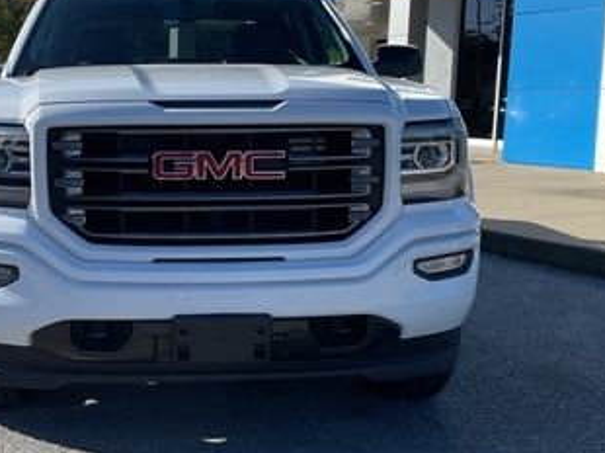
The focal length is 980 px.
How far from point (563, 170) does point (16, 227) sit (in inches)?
500

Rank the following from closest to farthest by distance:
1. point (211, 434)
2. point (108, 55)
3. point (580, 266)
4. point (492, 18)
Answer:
point (211, 434)
point (108, 55)
point (580, 266)
point (492, 18)

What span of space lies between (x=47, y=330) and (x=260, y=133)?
1.01 meters

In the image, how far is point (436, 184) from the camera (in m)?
3.75

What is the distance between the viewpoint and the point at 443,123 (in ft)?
12.4

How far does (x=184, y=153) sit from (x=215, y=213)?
246 mm

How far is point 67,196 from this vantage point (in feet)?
11.0

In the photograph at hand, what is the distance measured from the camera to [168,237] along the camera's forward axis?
11.2 feet

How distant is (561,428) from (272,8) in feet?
8.71

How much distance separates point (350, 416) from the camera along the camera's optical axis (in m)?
4.22

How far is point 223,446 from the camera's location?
3.83m

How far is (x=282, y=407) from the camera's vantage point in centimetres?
429

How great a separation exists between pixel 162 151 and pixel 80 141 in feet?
0.95

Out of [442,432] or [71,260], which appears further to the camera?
[442,432]

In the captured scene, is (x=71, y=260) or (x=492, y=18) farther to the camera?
(x=492, y=18)

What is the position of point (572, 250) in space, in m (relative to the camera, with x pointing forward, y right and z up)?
(7.87, 2.09, -0.19)

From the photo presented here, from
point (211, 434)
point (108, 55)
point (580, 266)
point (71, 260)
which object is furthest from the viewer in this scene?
point (580, 266)

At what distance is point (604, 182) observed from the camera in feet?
43.0

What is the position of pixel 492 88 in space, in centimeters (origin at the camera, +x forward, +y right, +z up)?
(2100, 394, 288)

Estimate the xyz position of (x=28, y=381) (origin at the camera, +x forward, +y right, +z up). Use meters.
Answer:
(3.39, -0.97, -0.55)

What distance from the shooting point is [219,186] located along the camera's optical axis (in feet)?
11.3

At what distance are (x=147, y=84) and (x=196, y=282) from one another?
2.63ft

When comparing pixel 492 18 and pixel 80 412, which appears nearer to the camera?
pixel 80 412
